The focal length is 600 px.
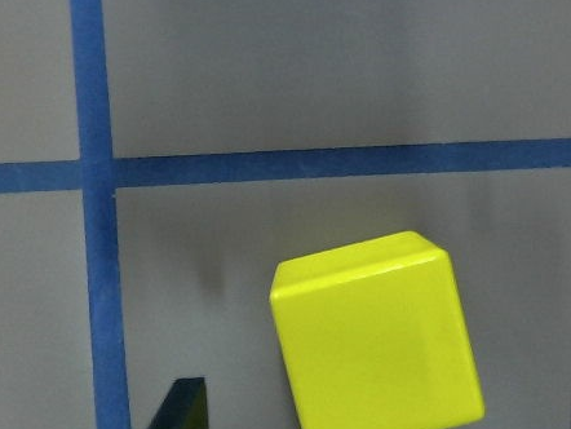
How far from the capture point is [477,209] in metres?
0.193

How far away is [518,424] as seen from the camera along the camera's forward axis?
0.651 ft

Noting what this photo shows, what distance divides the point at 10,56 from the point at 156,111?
0.158ft

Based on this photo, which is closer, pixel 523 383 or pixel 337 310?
pixel 337 310

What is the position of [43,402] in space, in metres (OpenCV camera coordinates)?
(-0.078, 0.061, 0.202)

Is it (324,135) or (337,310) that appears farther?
(324,135)

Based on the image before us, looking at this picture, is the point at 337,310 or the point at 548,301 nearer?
the point at 337,310

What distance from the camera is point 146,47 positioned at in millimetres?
191

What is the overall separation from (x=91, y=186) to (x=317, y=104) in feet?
0.252

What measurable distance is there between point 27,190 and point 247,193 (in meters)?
0.069

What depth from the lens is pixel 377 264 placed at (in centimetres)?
14.3

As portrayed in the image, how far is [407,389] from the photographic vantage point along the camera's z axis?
143 millimetres

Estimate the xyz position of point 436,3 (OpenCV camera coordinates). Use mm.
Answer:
(49, -68, 188)

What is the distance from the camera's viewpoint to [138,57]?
0.629 ft

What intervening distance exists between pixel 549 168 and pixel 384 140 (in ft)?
0.183

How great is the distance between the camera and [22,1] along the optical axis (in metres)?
0.191

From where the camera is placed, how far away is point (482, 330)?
19.6 cm

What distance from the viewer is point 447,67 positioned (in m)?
0.190

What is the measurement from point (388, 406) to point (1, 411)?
131mm

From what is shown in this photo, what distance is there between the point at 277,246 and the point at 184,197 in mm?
34

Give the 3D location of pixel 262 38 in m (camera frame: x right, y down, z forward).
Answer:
(-0.007, -0.056, 0.190)
